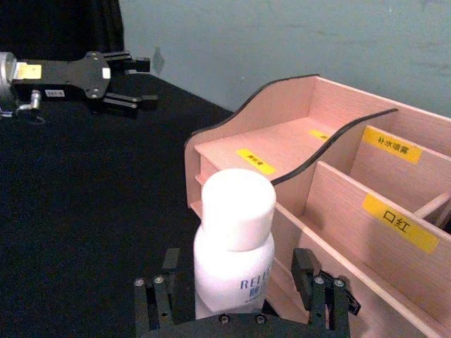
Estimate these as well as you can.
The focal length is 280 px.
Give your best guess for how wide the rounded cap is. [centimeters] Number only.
3.3
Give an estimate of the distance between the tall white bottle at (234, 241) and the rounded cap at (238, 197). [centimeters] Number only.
2.0
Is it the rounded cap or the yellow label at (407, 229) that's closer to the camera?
rounded cap
